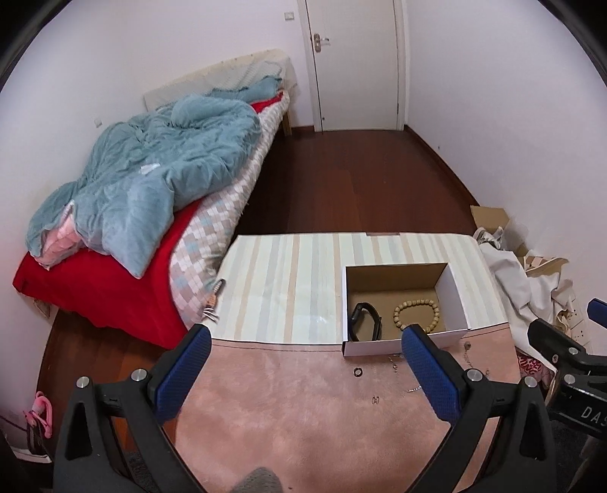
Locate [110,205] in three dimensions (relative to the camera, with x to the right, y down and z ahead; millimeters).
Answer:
(-508, -137, 440)

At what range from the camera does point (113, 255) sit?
0.41 meters

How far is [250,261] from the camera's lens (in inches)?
18.64

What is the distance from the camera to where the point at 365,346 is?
0.925 ft

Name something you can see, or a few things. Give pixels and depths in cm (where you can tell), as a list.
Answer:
- open cardboard box (452, 294): 30.9 cm
- black wristband (365, 321): 35.7 cm
- wooden bead bracelet (416, 312)
- small dark ring (357, 372)
- teal quilt (152, 178): 44.2 cm

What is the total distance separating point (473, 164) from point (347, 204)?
0.84 metres

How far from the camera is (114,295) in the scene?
469mm

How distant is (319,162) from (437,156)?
946 millimetres

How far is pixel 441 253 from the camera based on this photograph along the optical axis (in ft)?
1.41

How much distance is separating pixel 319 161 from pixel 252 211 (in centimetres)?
71.7

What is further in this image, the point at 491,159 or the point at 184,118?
the point at 184,118

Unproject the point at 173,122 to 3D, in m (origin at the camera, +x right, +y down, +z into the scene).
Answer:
(-0.808, -0.833, 1.087)

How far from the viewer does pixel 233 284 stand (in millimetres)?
438

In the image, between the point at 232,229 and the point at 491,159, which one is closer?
the point at 232,229

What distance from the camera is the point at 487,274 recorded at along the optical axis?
1.234 ft

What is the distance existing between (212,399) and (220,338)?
0.362ft

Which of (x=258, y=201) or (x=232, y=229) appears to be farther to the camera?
(x=258, y=201)

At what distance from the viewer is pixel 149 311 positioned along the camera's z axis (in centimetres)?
47.7
